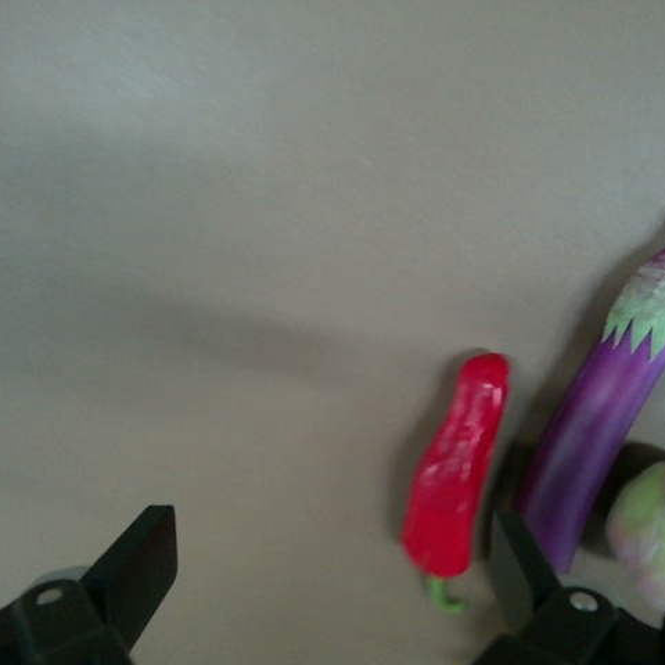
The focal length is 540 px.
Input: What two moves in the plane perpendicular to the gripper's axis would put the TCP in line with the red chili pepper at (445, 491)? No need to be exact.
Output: 5 cm right, 3 cm down
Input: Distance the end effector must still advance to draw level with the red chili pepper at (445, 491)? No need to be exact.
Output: about 13 cm
